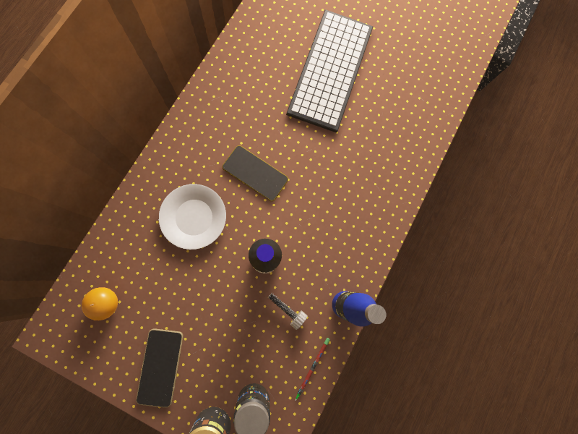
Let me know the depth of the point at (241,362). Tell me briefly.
Estimated at 0.768 meters.

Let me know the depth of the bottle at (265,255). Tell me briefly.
Estimated at 0.620 meters.

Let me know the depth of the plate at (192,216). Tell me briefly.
Estimated at 0.810 meters.

